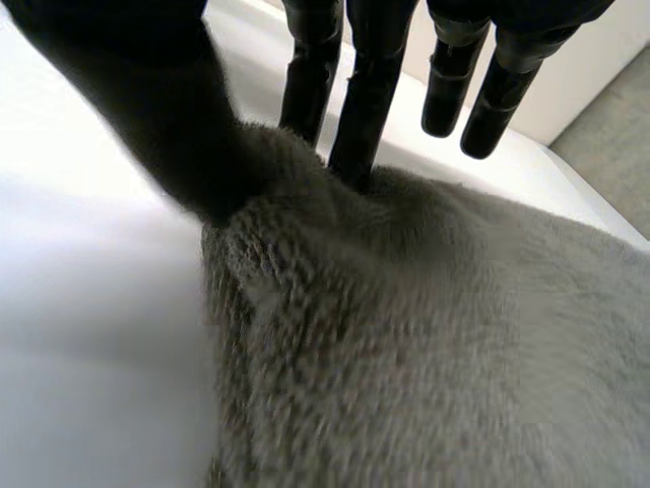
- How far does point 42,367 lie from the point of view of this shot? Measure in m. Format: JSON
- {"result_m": 0.146}
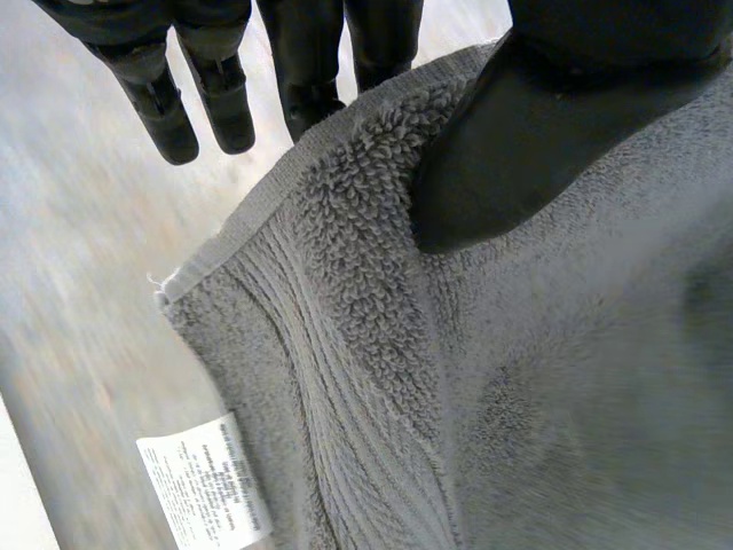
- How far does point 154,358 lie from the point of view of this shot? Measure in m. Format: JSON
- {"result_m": 0.611}
